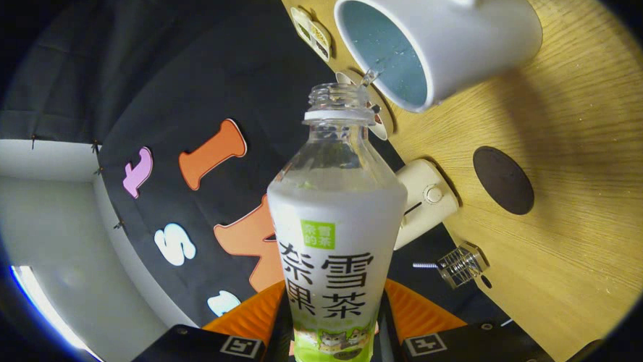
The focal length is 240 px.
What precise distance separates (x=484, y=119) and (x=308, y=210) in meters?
0.242

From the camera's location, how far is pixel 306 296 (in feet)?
0.306

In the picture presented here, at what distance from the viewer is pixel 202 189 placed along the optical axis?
0.763m

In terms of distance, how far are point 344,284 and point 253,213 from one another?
66.8 cm

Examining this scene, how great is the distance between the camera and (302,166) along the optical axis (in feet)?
0.290

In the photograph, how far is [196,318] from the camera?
2.842 ft

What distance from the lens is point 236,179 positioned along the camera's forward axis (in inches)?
28.86

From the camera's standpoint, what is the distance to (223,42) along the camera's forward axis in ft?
2.366

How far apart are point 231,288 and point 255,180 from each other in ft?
1.623

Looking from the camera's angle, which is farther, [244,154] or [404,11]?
[244,154]

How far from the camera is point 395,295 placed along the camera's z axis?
0.109 meters

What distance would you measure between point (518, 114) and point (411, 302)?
20.1cm

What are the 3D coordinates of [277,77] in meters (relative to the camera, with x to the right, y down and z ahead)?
(-0.146, -0.387, 0.696)

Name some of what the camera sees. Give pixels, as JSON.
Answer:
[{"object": "light wooden table", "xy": [590, 200]}]

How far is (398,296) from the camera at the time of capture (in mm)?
107

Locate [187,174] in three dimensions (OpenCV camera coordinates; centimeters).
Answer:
(-49.2, -2.9, 77.6)

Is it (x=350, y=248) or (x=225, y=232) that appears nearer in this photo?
(x=350, y=248)

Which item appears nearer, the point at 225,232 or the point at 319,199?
the point at 319,199
